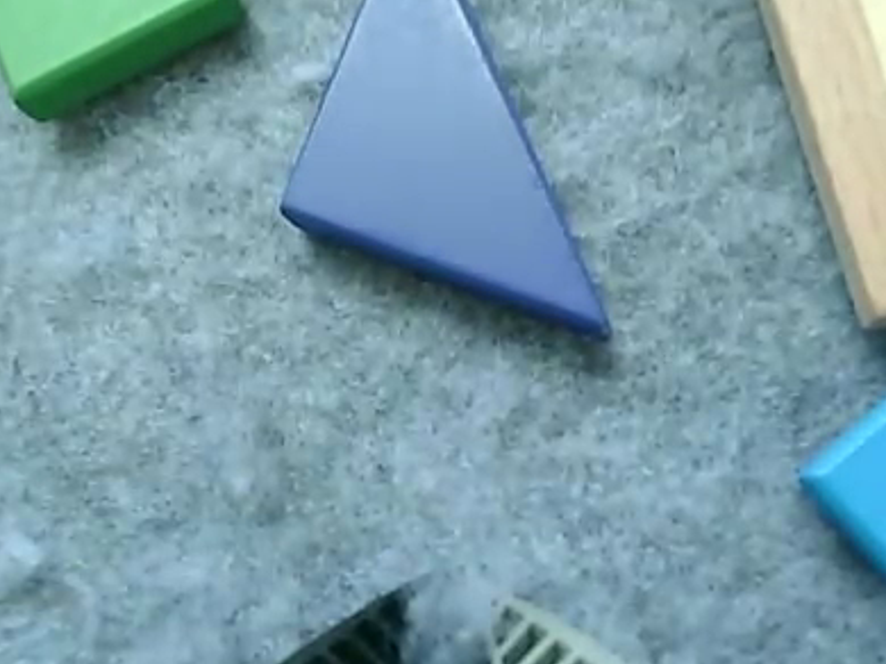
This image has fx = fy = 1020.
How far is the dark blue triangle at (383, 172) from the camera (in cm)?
13.0
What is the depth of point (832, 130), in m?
0.124
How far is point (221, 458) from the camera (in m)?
0.141
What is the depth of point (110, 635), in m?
0.142
